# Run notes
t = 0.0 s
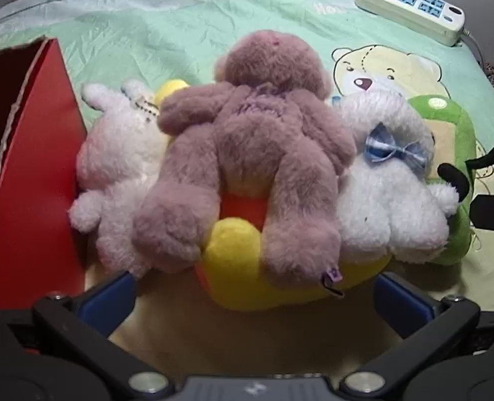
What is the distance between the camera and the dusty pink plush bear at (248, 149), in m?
0.174
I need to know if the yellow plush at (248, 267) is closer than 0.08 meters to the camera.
no
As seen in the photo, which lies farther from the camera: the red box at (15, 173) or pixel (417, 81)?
pixel (417, 81)
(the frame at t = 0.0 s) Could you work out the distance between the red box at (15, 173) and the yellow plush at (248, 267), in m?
0.122
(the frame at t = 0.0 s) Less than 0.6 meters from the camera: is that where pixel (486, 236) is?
yes
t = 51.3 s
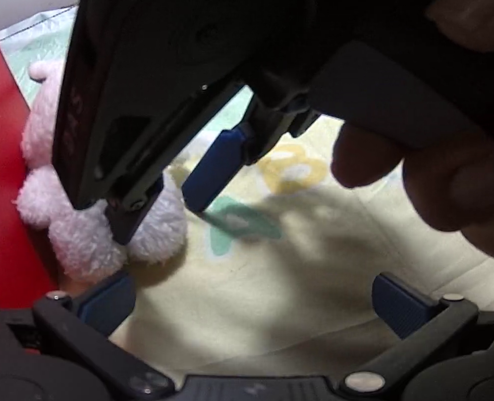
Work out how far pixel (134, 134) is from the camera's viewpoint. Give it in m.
0.088
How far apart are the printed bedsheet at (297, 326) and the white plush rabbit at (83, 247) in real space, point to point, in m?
0.099
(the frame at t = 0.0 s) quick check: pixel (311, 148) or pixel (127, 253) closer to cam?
pixel (311, 148)
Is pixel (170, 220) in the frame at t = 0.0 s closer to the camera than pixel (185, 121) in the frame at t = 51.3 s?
no
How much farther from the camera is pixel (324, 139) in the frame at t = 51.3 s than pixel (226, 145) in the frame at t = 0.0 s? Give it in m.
0.039
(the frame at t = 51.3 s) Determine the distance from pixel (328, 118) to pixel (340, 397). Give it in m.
0.194
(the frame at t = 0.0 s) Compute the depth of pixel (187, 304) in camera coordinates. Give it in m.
0.244
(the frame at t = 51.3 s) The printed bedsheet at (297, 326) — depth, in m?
0.151
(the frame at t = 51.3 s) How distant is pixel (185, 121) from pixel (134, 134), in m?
0.015
